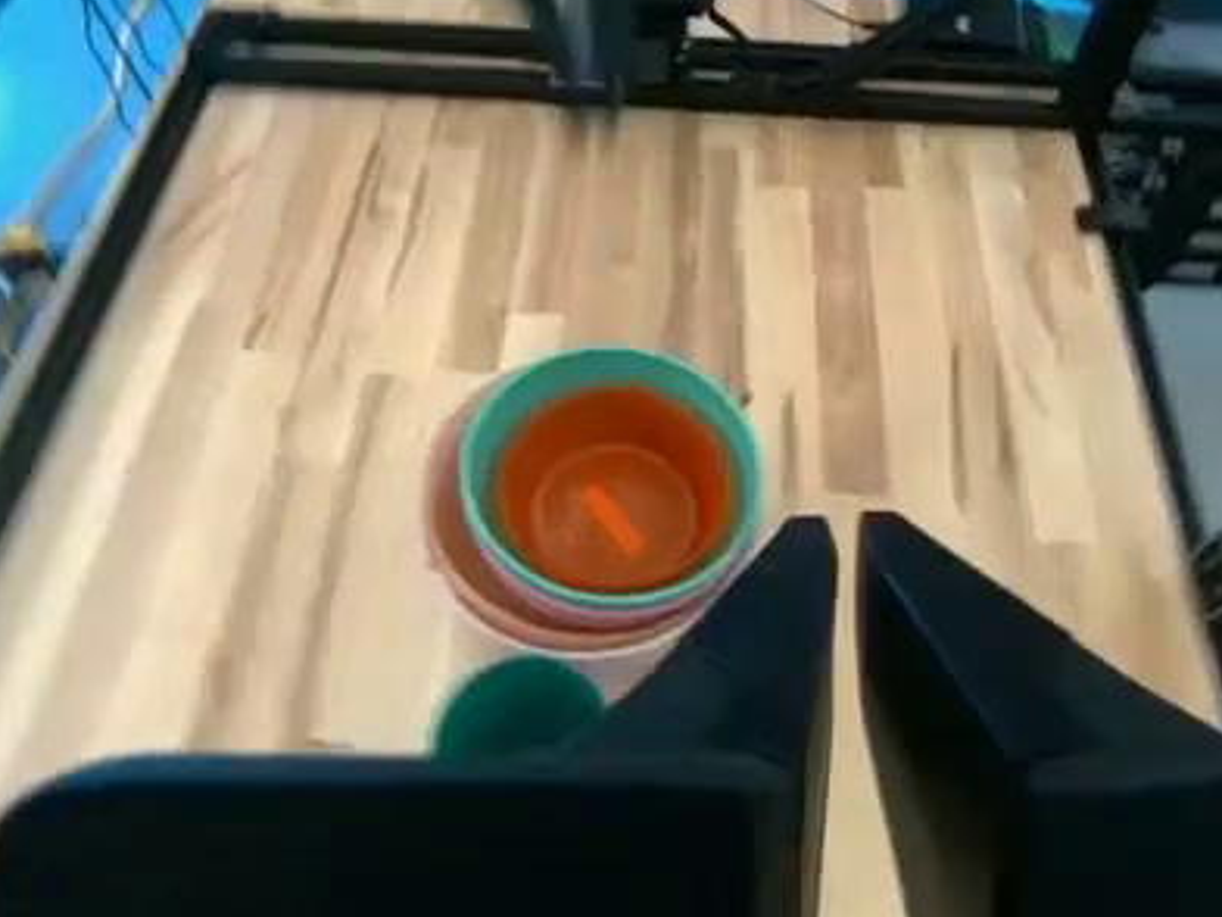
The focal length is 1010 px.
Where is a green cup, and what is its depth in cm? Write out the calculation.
Location: (525, 703)
Endpoints: (437, 727), (594, 685)
Size in pixels = sqrt((594 - 437)**2 + (727 - 685)**2) = 163 px
Real size ~ 7.1 cm
Depth = focal length * real size / size in pixels = 1010 * 7.1 / 163 = 44.0 cm
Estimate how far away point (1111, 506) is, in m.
0.675
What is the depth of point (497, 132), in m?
0.831
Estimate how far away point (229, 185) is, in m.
0.775
